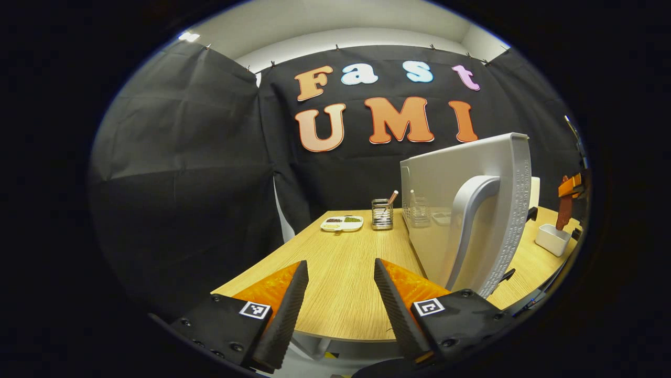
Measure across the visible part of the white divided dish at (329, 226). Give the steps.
Actual size ≈ 16.3 cm
Edge pixels: (321, 223), (362, 223)
Size in the image = 362 - 321 = 41 px
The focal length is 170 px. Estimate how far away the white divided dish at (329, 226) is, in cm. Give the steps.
Depth = focal length * actual size / size in the image = 170 * 16.3 / 41 = 67.6 cm
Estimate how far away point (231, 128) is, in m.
0.73
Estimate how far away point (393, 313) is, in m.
0.07
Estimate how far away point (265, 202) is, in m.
0.94
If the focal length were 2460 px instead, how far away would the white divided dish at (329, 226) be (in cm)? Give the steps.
Depth = focal length * actual size / size in the image = 2460 * 16.3 / 41 = 978.0 cm
